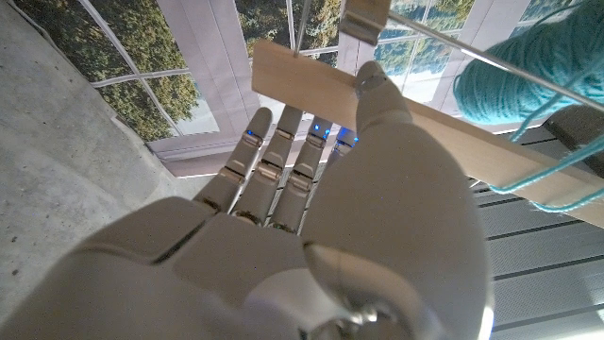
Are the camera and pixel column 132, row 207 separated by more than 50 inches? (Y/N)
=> N
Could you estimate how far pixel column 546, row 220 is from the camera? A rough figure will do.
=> 120 centimeters
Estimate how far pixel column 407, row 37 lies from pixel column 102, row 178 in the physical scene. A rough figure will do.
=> 91 centimeters
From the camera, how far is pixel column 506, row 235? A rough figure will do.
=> 121 centimeters
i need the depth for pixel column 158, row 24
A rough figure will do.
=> 46 centimeters
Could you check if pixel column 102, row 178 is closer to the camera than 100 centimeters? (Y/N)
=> Y
